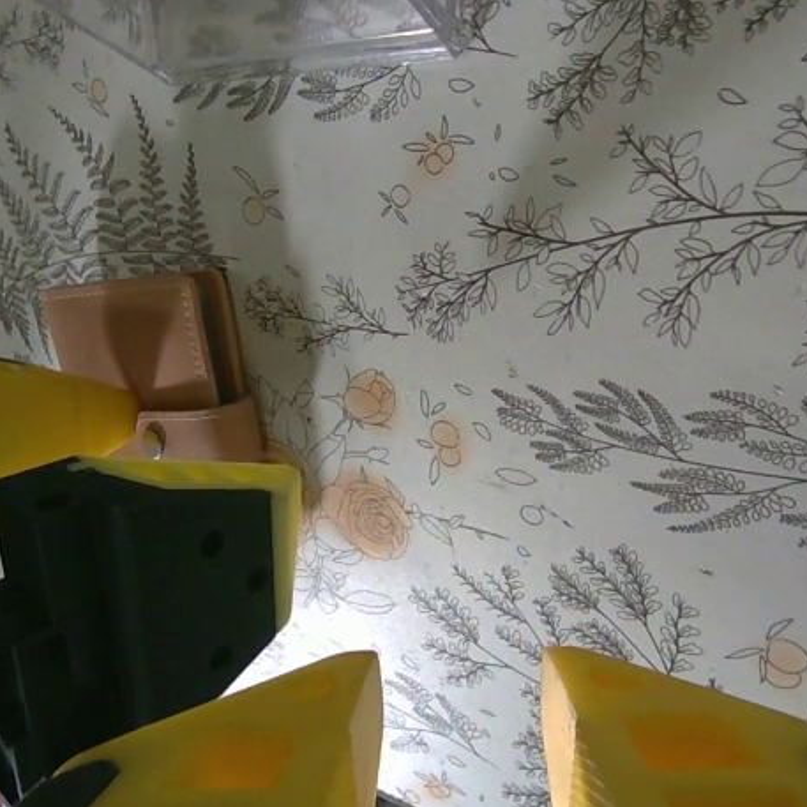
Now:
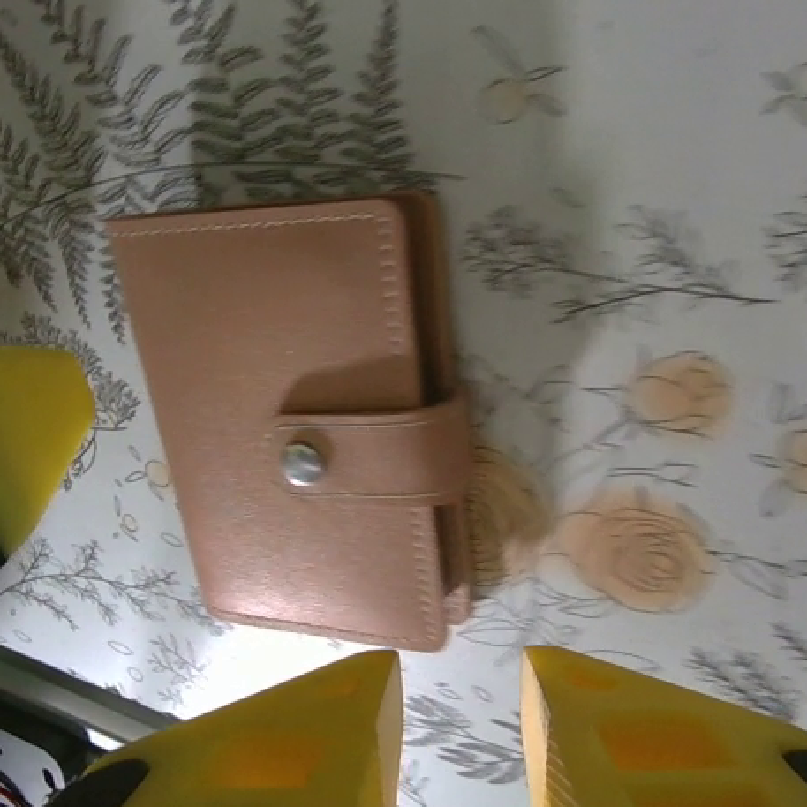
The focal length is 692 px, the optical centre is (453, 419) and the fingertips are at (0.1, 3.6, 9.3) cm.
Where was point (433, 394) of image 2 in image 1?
[226, 399]
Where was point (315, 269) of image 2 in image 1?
[148, 319]
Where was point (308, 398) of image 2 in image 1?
[153, 402]
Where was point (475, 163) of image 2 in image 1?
[244, 249]
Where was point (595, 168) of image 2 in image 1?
[304, 252]
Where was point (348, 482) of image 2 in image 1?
[177, 456]
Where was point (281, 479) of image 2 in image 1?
[143, 456]
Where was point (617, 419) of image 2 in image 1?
[341, 417]
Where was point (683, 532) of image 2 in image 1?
[390, 497]
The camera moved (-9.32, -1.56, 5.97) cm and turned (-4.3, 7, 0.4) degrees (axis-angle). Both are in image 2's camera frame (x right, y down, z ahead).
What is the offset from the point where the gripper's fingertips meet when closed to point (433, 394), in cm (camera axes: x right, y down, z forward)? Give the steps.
Match in image 1: (226, 399)
Lens distortion: small
With the camera's turn undone = (226, 399) rotated by (4.3, -7, -0.4) degrees = (126, 346)
Shift in x = 126 - 433 = -307 px
Pixels from centre = 126 - 453 = -327 px
Depth = (focal length * move right - pixels from centre * move ahead) / shift = (692 * (-9.32) - (-327) * 5.97) / (-307) = (-6449.44 - (-1952.19)) / (-307) = -4497.25 / (-307) = 14.6 cm
Right of the camera = (x - centre x) * depth / focal length = (433 - 453) * 14.6 / 692 = -0.4 cm
Down from the camera = (y - centre y) * depth / focal length = (394 - 419) * 14.6 / 692 = -0.5 cm
From the fingertips = (right, down, depth) - fingertips = (-0.4, -0.5, 14.6) - (0.1, 3.6, 9.3) = (-0.5, -4.1, 5.3) cm
Between the fingers? no
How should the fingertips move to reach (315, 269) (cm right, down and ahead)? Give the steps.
Match in image 1: (148, 319)
Lens distortion: small
With the camera's turn undone = (148, 319) rotated by (4.3, -7, -0.4) degrees = (34, 259)
Shift in x = 34 - 315 = -281 px
Pixels from centre = 34 - 453 = -419 px
Depth = (focal length * move right - pixels from centre * move ahead) / shift = (692 * (-9.32) - (-419) * 5.97) / (-281) = (-6449.44 - (-2501.43)) / (-281) = -3948.01 / (-281) = 14.0 cm
Right of the camera = (x - centre x) * depth / focal length = (315 - 453) * 14.0 / 692 = -2.8 cm
Down from the camera = (y - centre y) * depth / focal length = (269 - 419) * 14.0 / 692 = -3.0 cm
From the fingertips = (right, down, depth) - fingertips = (-2.8, -3.0, 14.0) - (0.1, 3.6, 9.3) = (-2.9, -6.6, 4.7) cm
Between the fingers? no
